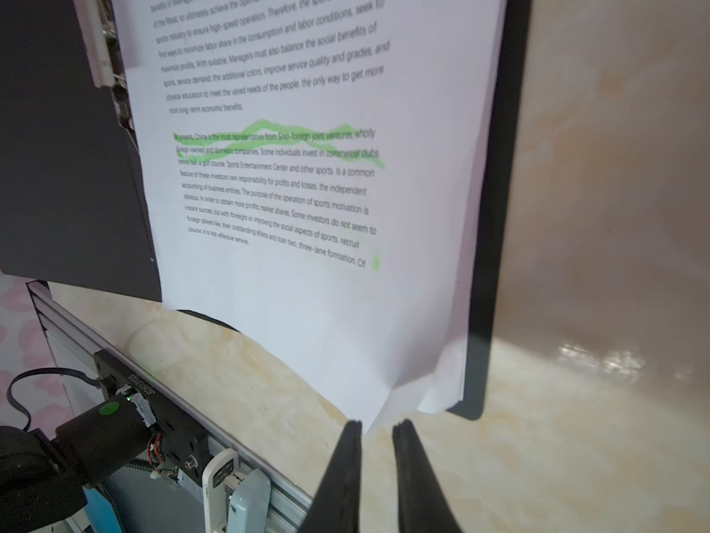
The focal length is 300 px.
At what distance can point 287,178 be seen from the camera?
14.5cm

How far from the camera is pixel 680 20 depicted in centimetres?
6.7

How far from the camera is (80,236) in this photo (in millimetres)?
284

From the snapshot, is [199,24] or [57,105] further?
[57,105]

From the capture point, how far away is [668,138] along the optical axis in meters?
0.074

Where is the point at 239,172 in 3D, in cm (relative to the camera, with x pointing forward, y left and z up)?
(16.2, 6.0, 4.6)

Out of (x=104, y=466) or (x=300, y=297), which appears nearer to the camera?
(x=300, y=297)

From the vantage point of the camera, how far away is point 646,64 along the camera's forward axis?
0.072 metres

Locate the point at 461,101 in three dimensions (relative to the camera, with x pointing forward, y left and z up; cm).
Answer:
(9.5, -3.5, 5.0)

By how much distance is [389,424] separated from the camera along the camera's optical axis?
160 millimetres

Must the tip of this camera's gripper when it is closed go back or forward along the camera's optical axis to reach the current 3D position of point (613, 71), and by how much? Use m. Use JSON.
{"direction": "back", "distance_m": 0.018}

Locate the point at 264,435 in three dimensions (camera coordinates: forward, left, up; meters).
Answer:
(0.236, 0.068, -0.122)

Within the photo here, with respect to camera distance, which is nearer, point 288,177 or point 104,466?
point 288,177

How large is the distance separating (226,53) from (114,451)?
1.107ft

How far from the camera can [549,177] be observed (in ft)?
0.295

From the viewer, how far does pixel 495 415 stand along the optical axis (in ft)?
0.408

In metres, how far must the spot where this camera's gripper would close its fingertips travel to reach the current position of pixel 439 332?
0.048

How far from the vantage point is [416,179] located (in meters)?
0.109

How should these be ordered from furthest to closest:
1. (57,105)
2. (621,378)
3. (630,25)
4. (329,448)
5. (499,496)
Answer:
(57,105), (329,448), (499,496), (621,378), (630,25)

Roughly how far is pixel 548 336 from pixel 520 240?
1.38 inches

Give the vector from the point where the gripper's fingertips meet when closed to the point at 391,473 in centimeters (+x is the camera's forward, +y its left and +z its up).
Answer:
(7.6, -1.5, -6.1)

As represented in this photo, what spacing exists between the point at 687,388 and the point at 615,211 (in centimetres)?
5.7

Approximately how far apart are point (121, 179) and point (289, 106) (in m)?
0.173

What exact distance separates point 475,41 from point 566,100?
0.032m

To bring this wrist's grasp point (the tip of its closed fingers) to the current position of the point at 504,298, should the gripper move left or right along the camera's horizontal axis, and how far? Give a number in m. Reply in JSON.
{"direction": "right", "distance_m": 0.050}

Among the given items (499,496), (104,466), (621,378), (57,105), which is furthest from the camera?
(104,466)

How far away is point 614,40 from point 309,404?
207mm
